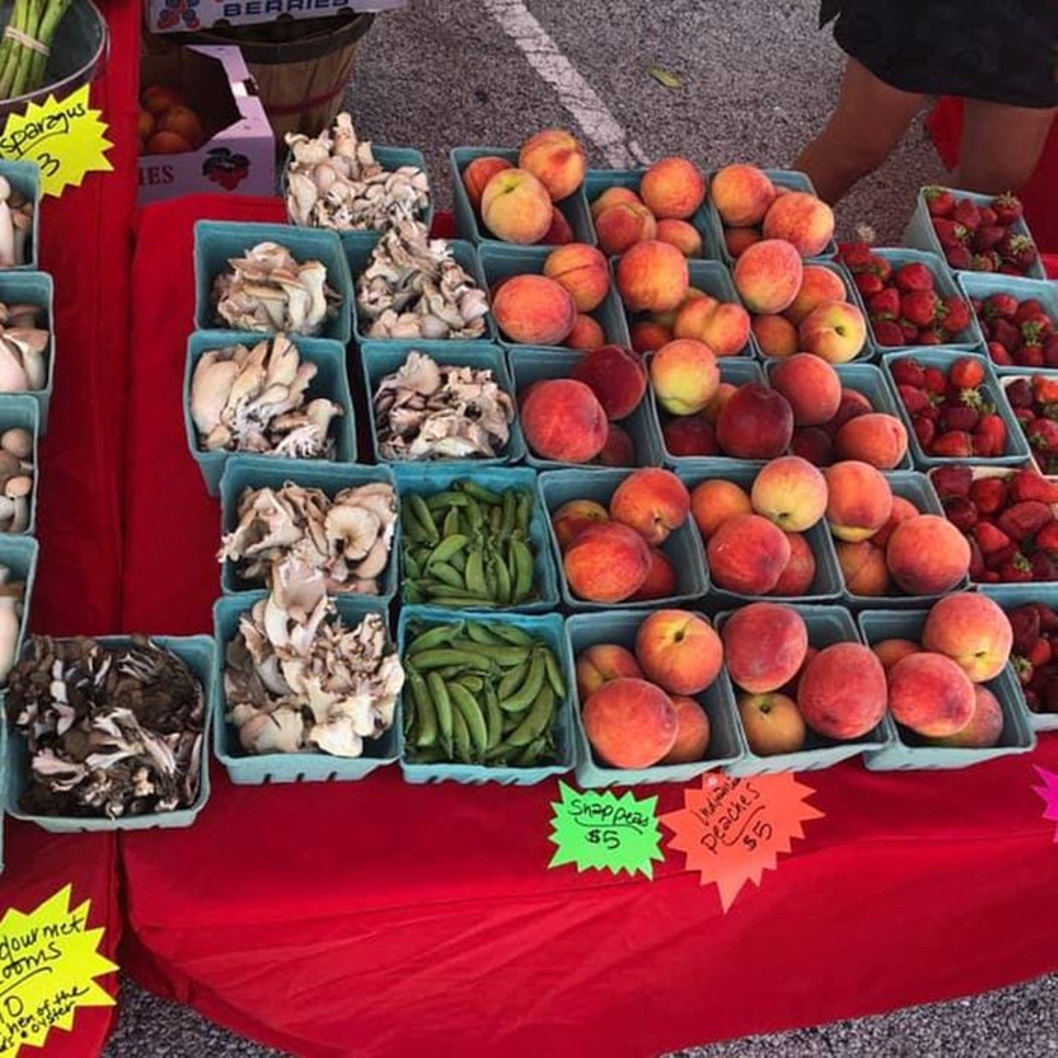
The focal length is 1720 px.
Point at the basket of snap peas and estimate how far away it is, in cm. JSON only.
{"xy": [485, 696], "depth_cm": 131.8}
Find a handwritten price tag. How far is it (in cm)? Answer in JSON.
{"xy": [738, 827], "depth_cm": 134.7}
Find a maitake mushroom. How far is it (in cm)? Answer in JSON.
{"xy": [108, 727], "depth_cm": 119.8}
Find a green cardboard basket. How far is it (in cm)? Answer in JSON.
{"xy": [293, 761], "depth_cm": 124.4}
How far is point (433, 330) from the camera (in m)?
1.520
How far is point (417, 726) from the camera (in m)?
1.300
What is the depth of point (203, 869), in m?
1.253
